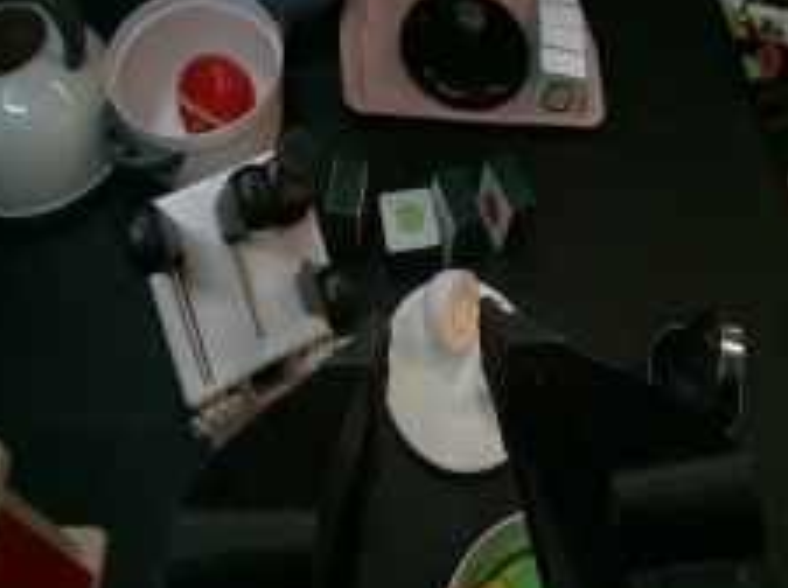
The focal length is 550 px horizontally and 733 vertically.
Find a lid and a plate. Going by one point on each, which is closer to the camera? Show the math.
Lid: at (464, 47), depth ~ 47.7 cm
Plate: at (450, 397), depth ~ 34.0 cm
Depths: 34.0 < 47.7
Closer: plate
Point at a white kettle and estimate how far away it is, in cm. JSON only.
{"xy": [19, 82], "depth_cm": 35.1}
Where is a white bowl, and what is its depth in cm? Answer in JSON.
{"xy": [145, 61], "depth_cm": 40.9}
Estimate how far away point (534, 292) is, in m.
0.393
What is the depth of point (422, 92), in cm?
46.9
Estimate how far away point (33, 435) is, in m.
0.317
